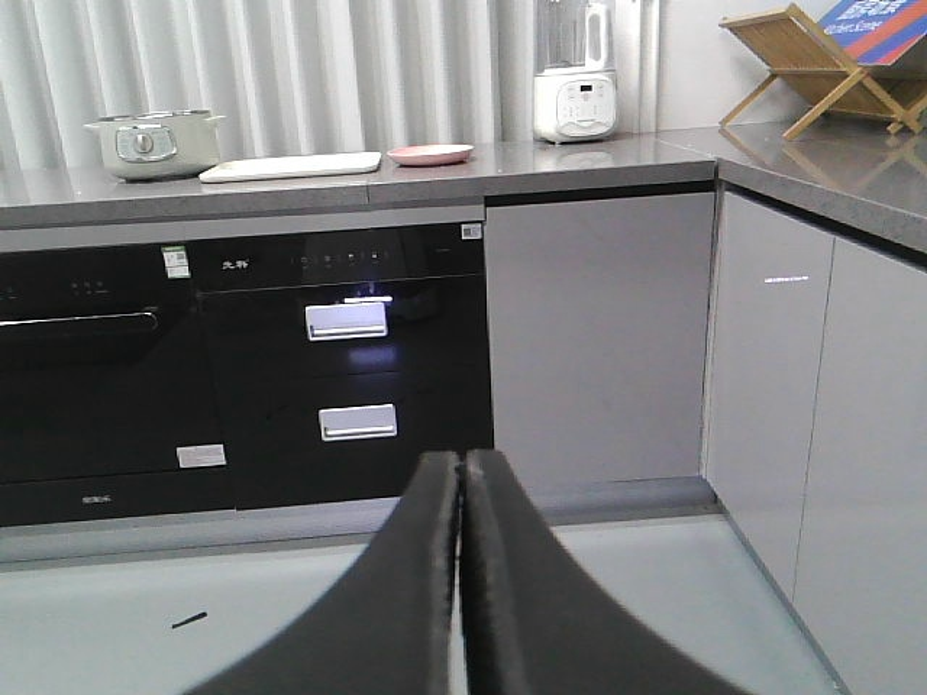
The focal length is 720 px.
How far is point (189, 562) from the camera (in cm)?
163.4
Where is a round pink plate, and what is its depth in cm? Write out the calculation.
Position in the image: (420, 155)
Edge pixels: (388, 155), (468, 155)
Span in pixels = 468 - 388 = 80 px
Physical span ≈ 17.4 cm
Depth = focal length * physical span / span in pixels = 720 * 17.4 / 80 = 156.6 cm
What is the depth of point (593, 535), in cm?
162.5
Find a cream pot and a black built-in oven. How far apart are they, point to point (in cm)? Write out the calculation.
Cream pot: at (165, 144), depth ≈ 152.4 cm
Black built-in oven: at (349, 346), depth ≈ 150.2 cm
Difference in the image plane ≈ 57.7 cm
Depth difference = 152.4 - 150.2 = 2.2 cm
Straight-line distance = sqrt(difference in the image plane^2 + depth difference^2) = sqrt(57.7^2 + 2.2^2) = 57.7 cm
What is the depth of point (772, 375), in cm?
123.3
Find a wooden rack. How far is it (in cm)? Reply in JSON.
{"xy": [787, 39], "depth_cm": 159.0}
